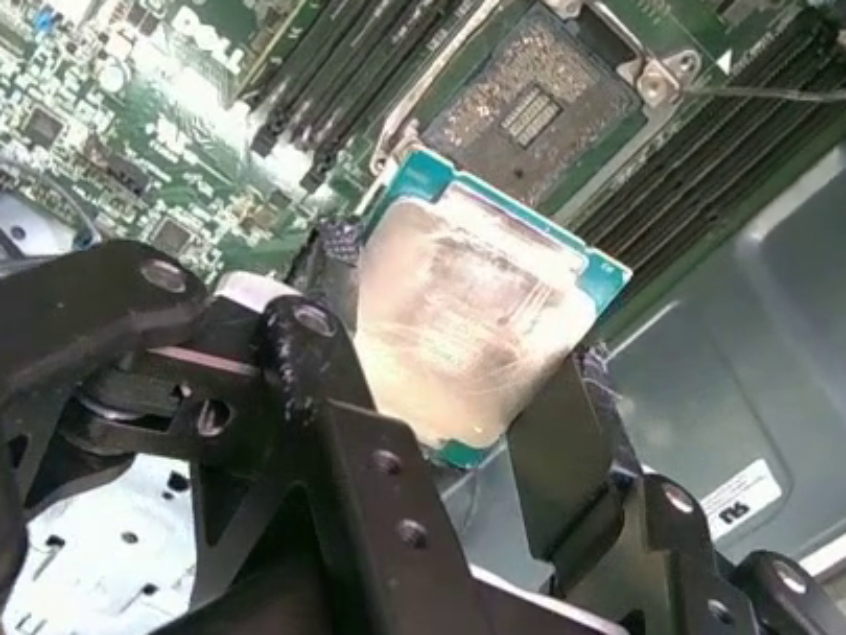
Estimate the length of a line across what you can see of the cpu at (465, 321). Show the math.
Real span ≈ 4.0 cm
Edge pixels: (359, 258), (549, 371)
Span in pixels = √((549 − 359)² + (371 − 258)²) = 221 px
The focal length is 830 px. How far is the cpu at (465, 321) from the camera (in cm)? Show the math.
Depth = focal length × real span ÷ span in pixels = 830 × 4.0 ÷ 221 = 15.0 cm
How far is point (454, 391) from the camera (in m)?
0.152
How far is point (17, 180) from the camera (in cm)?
30.6
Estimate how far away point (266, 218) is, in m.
0.313
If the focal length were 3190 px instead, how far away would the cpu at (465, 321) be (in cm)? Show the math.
Depth = focal length × real span ÷ span in pixels = 3190 × 4.0 ÷ 221 = 57.7 cm
